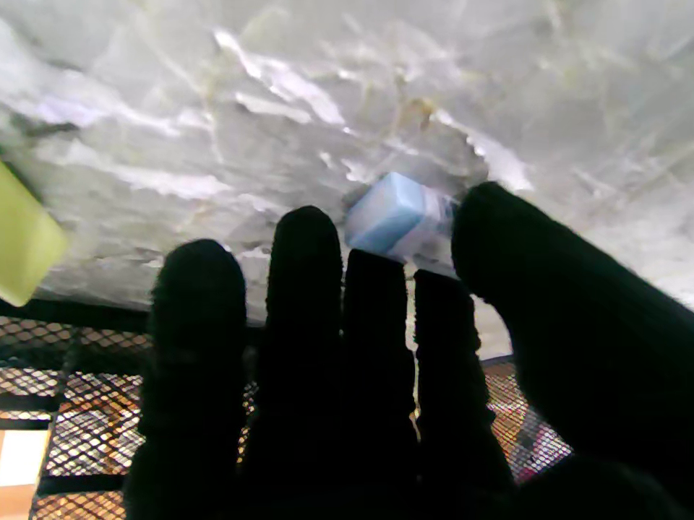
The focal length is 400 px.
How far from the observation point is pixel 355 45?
0.061 m

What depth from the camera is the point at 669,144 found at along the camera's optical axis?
0.080 metres

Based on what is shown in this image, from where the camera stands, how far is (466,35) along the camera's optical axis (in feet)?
0.194

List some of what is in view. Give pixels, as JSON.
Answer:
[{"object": "small pale blue block", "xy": [395, 215]}]

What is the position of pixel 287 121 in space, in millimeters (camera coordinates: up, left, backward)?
(26, 11, -76)

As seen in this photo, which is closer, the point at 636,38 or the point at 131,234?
the point at 636,38

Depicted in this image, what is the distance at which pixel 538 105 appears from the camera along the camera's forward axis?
2.79 inches

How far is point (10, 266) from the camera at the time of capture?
0.322 ft

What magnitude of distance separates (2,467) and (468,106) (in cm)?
48.0

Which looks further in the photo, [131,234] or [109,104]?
[131,234]

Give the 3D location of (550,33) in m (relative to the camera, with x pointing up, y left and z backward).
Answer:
(0.035, -0.031, -0.058)

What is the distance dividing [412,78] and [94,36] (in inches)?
1.92

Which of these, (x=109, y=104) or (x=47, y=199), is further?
(x=47, y=199)

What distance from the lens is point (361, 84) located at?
0.223ft

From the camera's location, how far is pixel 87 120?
7.7 cm

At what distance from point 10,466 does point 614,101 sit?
498mm

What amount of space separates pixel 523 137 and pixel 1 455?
1.589ft

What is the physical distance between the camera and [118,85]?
2.73 inches
